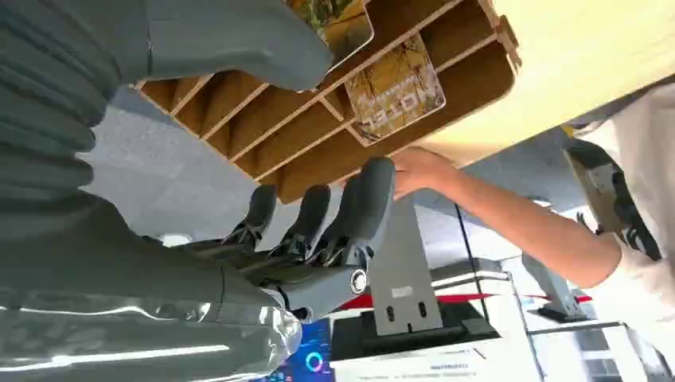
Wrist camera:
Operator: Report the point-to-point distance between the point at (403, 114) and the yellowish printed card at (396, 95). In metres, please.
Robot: 0.011 m
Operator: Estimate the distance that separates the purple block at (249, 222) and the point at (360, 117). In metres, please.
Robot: This photo doesn't show any purple block.
